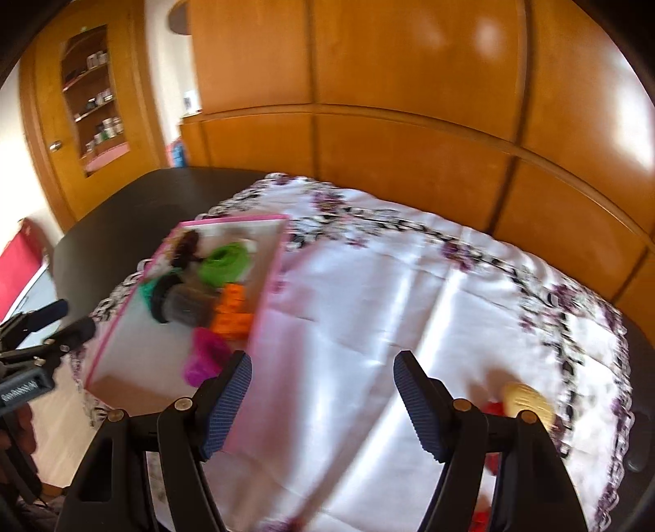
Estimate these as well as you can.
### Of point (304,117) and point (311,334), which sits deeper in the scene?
Point (304,117)

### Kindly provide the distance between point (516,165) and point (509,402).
37.0 centimetres

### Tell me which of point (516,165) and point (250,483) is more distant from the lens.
Point (516,165)

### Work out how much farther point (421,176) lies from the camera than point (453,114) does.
11.2 centimetres

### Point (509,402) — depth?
17.1 centimetres

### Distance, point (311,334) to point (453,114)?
40.5 centimetres

